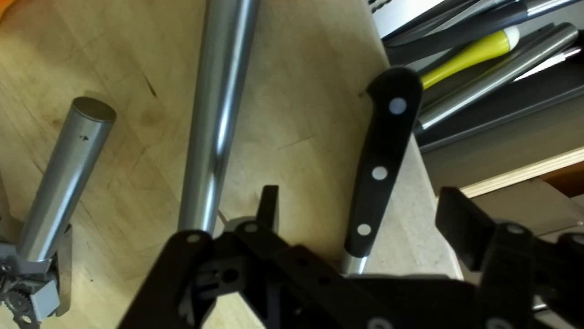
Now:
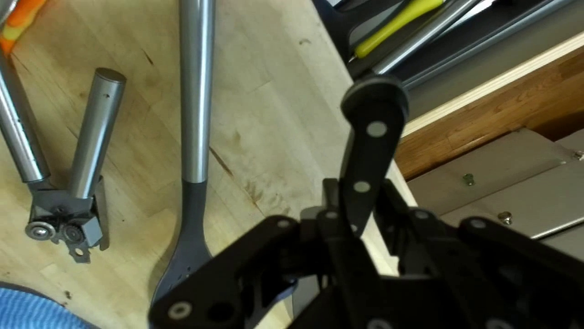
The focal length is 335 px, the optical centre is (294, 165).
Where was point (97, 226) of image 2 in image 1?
[53, 292]
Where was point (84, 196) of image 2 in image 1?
[39, 259]
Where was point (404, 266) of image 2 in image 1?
on the gripper
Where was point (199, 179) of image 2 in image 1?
hidden
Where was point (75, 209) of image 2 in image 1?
[27, 270]
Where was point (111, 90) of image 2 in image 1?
[91, 131]
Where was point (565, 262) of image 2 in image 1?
on the gripper
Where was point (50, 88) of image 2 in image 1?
[15, 109]
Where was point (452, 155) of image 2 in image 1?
hidden
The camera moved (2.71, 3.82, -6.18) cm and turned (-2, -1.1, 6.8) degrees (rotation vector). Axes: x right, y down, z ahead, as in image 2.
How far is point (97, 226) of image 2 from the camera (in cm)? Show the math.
Same point in image 1: (53, 292)
Lens distortion: small
Corrected for the turn = (53, 292) rotated by (2, 1.1, -6.8) degrees = (81, 304)
Disparity in y = 304 - 226 = 78 px
Pixels from centre = 304 - 165 = 139 px
Depth = (focal length * move down - pixels from centre * move ahead) / disparity = (335 * 3.82 - 139 * (-6.18)) / 78 = (1279.7 - (-859.02)) / 78 = 2138.72 / 78 = 27.4 cm
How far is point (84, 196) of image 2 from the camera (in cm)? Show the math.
Same point in image 1: (39, 259)
Lens distortion: small
Corrected for the turn = (39, 259) rotated by (2, 1.1, -6.8) degrees = (63, 274)
Disparity in y = 274 - 196 = 78 px
Pixels from centre = 274 - 165 = 109 px
Depth = (focal length * move down - pixels from centre * move ahead) / disparity = (335 * 3.82 - 109 * (-6.18)) / 78 = (1279.7 - (-673.62)) / 78 = 1953.32 / 78 = 25.0 cm
